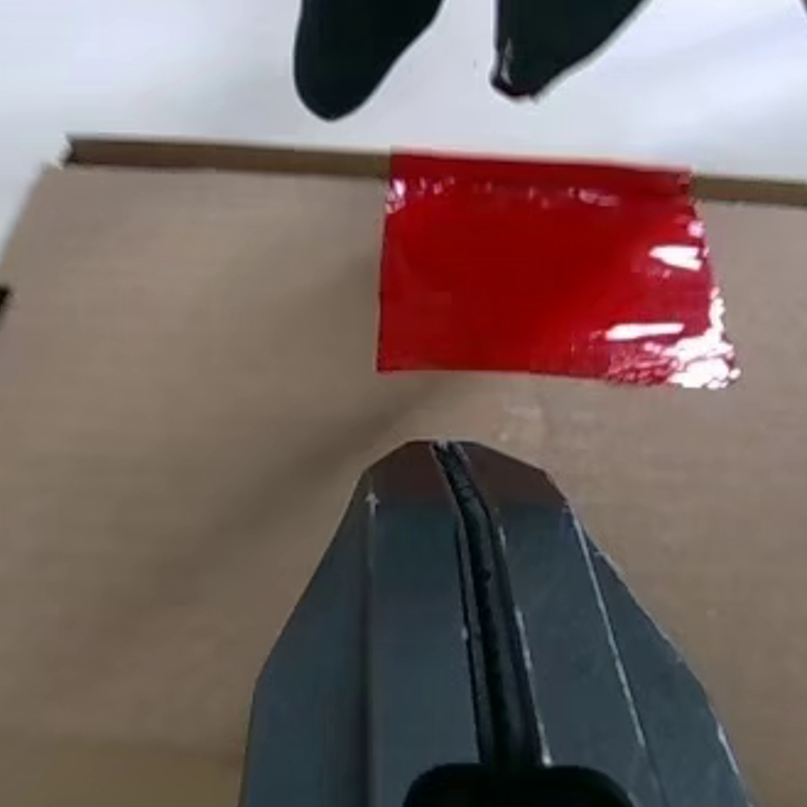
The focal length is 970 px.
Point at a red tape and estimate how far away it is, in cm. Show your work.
Location: (523, 263)
Edge pixels: (384, 262), (712, 278)
Size in the image = √((712 − 384)² + (278 − 262)²) = 328 px
Physical size ≈ 4.4 cm
Distance = focal length × physical size / size in the image = 970 × 4.4 / 328 = 13.0 cm
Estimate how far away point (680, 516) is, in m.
0.105
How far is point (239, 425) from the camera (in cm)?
11.3
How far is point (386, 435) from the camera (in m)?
0.112
